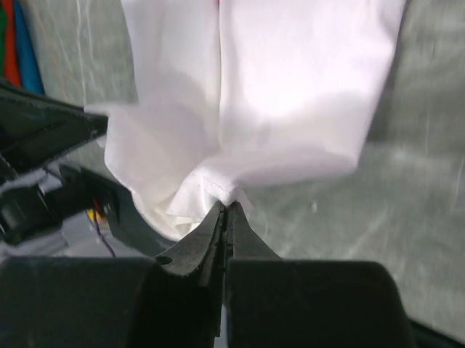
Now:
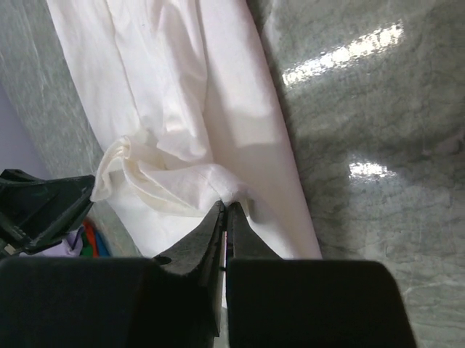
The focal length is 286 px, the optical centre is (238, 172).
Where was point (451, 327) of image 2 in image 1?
out of view
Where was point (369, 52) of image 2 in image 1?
out of view
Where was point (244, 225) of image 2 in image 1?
on the gripper
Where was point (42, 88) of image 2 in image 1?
out of view
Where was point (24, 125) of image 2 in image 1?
out of view
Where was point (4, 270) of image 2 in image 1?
on the gripper
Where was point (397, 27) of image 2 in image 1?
out of view
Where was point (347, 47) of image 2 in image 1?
out of view
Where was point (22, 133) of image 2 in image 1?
out of view
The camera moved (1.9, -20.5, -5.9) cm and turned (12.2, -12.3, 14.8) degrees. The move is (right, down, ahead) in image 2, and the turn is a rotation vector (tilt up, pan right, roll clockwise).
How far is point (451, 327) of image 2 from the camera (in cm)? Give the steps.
Match in image 1: out of view, so can't triangulate
Depth ≈ 15.5 cm
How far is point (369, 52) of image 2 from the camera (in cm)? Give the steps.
Match in image 1: out of view, so can't triangulate
Depth ≈ 12.9 cm
